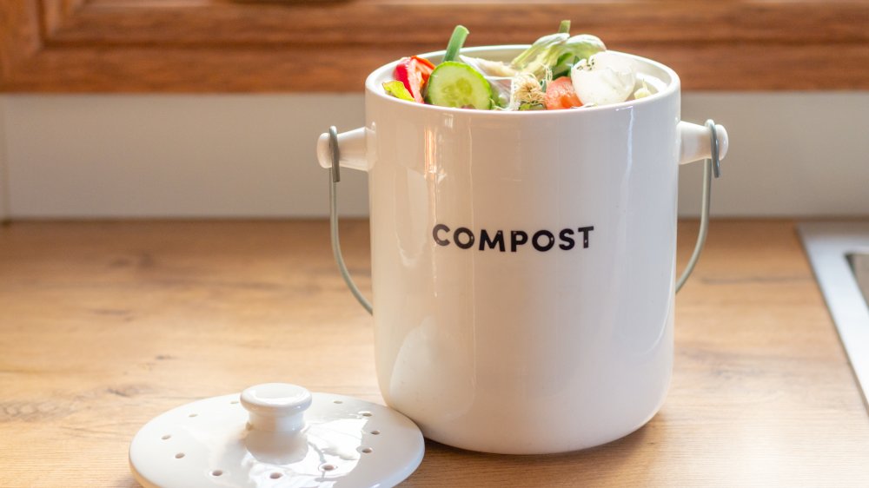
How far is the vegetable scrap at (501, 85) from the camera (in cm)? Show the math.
Edges: (382, 84), (637, 72)
Real size ≈ 14.3 cm
Apparent size = sqrt((637 - 382)^2 + (84 - 72)^2) = 255 px
Focal length ≈ 2090 px
Depth = focal length * real size / apparent size = 2090 * 14.3 / 255 = 117.2 cm
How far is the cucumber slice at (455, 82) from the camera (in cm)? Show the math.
Edges: (426, 90), (493, 90)
Real size ≈ 3.7 cm
Apparent size = 493 - 426 = 67 px
Depth = focal length * real size / apparent size = 2090 * 3.7 / 67 = 115.4 cm
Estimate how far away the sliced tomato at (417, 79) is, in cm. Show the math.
Edges: (429, 60), (415, 102)
Real size ≈ 2.5 cm
Apparent size = sqrt((429 - 415)^2 + (102 - 60)^2) = 44 px
Depth = focal length * real size / apparent size = 2090 * 2.5 / 44 = 118.8 cm
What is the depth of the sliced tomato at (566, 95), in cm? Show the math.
Edges: (544, 103), (582, 103)
Real size ≈ 2.1 cm
Apparent size = 582 - 544 = 38 px
Depth = focal length * real size / apparent size = 2090 * 2.1 / 38 = 115.5 cm
